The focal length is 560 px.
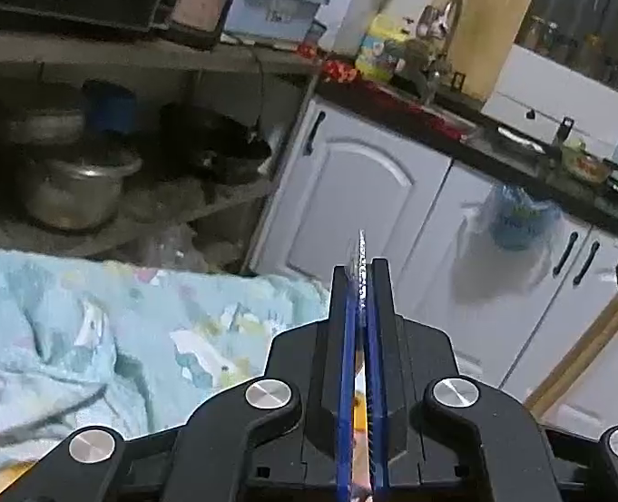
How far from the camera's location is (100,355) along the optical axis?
0.46 meters

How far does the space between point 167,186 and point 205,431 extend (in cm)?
123.3

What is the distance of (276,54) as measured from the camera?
49.65 inches

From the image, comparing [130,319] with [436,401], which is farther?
[130,319]

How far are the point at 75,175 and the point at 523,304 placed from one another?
114.8 centimetres

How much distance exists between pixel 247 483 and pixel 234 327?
554 mm

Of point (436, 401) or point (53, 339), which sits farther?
point (53, 339)

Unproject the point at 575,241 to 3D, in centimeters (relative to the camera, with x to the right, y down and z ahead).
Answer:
(68.4, -0.5, 133.3)

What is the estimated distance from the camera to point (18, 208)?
0.89 meters

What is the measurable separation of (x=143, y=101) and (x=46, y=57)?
81.5cm

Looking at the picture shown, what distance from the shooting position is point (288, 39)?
1.35 m

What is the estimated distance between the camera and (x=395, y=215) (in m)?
1.50

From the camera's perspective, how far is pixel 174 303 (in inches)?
24.63

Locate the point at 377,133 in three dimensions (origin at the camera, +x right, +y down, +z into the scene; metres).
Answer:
(0.180, -0.310, 1.458)

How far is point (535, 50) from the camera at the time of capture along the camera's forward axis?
1.76 metres

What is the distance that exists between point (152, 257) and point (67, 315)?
2.423 ft

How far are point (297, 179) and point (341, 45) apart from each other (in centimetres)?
53.3

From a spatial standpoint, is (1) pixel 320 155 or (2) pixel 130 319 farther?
(1) pixel 320 155

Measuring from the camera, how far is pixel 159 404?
0.44 m

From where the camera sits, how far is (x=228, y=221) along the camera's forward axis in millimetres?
1648

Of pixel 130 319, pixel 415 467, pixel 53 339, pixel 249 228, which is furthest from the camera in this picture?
pixel 249 228

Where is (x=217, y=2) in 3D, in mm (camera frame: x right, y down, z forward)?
(-172, -441, 930)

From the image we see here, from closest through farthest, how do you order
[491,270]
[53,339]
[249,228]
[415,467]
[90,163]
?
[415,467] < [53,339] < [90,163] < [491,270] < [249,228]
